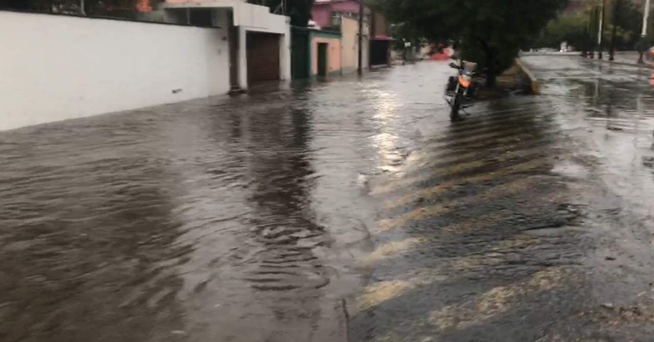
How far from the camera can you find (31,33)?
1329 centimetres

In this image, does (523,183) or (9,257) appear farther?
(523,183)

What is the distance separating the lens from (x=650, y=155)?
922 centimetres

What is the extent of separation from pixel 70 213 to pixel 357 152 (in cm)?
472

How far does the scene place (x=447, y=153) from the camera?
9.77m

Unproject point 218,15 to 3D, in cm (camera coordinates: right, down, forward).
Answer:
(-378, -545, 2280)

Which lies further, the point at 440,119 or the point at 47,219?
the point at 440,119

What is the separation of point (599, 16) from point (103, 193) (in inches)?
2642

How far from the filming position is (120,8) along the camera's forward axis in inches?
792

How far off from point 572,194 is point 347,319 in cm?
391

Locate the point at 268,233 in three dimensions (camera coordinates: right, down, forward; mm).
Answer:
(-533, 570, 5930)

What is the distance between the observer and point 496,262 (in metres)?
5.07

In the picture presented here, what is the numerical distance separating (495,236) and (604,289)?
1.32 metres

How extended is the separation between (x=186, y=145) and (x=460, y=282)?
23.3ft

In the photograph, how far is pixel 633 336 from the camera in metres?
3.80

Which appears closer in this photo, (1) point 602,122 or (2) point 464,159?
(2) point 464,159

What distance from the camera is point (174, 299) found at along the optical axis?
4.45 meters

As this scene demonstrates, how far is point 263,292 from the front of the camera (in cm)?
459

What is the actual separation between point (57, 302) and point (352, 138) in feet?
25.2

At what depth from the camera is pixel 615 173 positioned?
26.5ft

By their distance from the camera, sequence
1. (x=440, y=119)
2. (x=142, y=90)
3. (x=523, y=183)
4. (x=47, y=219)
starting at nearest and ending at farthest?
1. (x=47, y=219)
2. (x=523, y=183)
3. (x=440, y=119)
4. (x=142, y=90)

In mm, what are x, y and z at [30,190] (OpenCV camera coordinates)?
(-3461, 230, 7598)

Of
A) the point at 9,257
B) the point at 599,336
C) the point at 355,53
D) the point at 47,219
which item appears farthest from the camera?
the point at 355,53
